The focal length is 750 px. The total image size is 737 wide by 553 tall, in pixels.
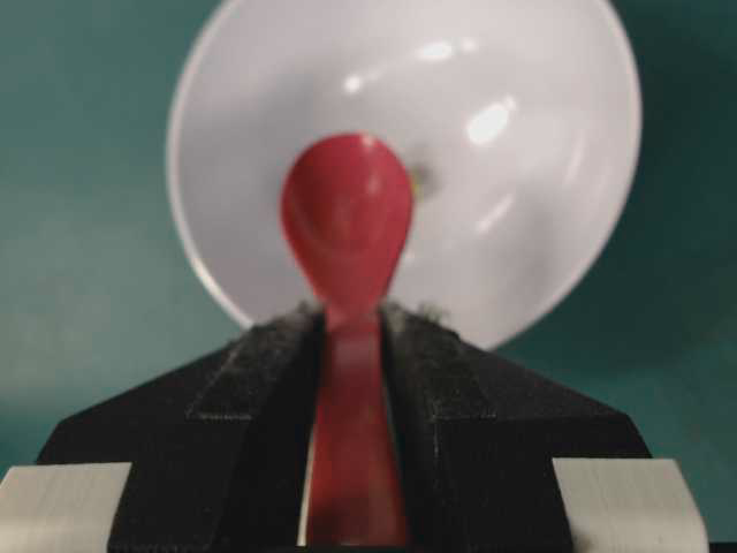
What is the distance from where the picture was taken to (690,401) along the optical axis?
0.839 ft

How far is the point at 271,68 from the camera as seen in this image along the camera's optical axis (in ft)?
0.912

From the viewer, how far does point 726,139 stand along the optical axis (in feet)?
0.854

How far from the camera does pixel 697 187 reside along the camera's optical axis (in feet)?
0.859

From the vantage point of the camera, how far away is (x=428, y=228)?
28.0 centimetres

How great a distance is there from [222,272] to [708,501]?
0.590 feet

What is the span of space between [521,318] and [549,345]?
5.4 cm

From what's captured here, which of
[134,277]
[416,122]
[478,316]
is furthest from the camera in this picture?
[134,277]

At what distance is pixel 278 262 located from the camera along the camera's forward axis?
0.261m

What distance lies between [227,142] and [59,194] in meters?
0.123

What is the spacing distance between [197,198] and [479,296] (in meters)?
0.101

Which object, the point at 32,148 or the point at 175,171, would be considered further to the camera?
the point at 32,148

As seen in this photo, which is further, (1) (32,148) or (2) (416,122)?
(1) (32,148)

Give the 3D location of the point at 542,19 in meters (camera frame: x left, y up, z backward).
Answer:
(-0.061, 0.091, -0.253)

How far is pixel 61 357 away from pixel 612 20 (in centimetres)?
26.6

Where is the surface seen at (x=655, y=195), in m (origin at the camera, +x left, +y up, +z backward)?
(-0.104, 0.033, -0.266)

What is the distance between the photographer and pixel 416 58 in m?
0.282

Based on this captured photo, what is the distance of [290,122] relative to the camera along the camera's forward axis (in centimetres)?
28.5

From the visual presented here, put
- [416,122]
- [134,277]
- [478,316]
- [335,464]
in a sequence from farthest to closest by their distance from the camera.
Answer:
[134,277] → [416,122] → [478,316] → [335,464]

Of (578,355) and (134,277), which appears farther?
(134,277)

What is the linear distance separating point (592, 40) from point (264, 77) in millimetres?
117

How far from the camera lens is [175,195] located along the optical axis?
25.2 centimetres

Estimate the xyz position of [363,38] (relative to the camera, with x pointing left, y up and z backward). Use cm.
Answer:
(0.0, 9.4, -28.2)
